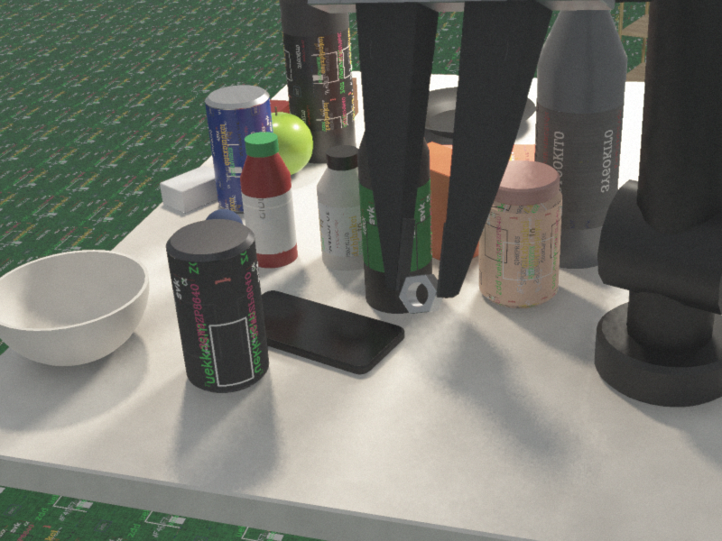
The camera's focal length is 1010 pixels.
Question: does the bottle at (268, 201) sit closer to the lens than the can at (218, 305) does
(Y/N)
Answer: N

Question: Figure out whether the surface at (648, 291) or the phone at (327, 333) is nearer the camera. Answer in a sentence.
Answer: Of the surface at (648, 291) and the phone at (327, 333), the one nearer the lens is the surface at (648, 291).

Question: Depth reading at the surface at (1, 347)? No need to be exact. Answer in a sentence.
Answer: The surface at (1, 347) lies at roughly 2.56 metres from the camera.

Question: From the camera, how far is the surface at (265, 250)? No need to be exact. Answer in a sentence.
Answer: From the lens, the surface at (265, 250) is about 0.95 metres away.

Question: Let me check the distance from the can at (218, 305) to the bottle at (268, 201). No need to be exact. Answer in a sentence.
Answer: The straight-line distance between the can at (218, 305) and the bottle at (268, 201) is 0.21 metres.

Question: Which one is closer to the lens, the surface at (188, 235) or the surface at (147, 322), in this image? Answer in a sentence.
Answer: Weighing the surface at (188, 235) against the surface at (147, 322) for camera distance, the nearer is the surface at (188, 235).

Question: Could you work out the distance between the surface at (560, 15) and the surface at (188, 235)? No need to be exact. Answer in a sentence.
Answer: Going straight from the surface at (560, 15) to the surface at (188, 235) covers 0.36 metres.

